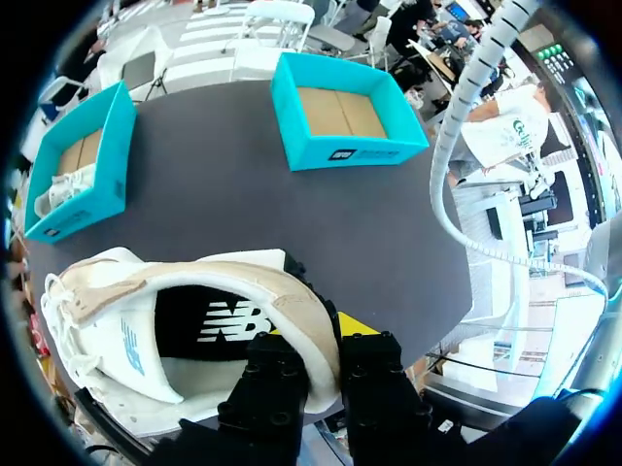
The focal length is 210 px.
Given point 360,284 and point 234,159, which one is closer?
point 234,159

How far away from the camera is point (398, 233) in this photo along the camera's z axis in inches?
22.27

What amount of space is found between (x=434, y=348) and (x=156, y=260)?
6.927ft

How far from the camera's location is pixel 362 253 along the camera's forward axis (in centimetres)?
50.5

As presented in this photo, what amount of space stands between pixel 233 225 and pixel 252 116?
29.1cm

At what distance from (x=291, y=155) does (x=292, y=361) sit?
0.430 metres

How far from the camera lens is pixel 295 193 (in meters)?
0.455

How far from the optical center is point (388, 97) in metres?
0.536

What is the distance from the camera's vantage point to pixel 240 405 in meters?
0.048

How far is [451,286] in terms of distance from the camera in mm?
654

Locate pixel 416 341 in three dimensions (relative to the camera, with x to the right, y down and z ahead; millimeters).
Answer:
(292, 328, 550)

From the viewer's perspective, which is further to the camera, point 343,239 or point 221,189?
point 343,239

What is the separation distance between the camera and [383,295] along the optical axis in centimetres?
51.6

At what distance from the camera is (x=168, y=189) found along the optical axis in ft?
1.103

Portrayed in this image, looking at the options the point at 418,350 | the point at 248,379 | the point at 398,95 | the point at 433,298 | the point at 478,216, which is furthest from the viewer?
the point at 478,216

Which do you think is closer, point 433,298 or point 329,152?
point 329,152

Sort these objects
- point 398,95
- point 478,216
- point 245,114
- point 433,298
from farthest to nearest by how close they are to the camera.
point 478,216 → point 433,298 → point 398,95 → point 245,114

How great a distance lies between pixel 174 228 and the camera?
0.337m

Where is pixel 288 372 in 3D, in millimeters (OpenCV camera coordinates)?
(-15, 54, 69)

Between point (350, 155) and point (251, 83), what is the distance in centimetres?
37.8

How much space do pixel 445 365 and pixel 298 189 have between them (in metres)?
2.065

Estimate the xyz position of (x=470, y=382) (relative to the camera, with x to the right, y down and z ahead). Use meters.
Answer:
(1.291, 1.269, 1.121)

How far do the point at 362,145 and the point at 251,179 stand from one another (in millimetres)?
256
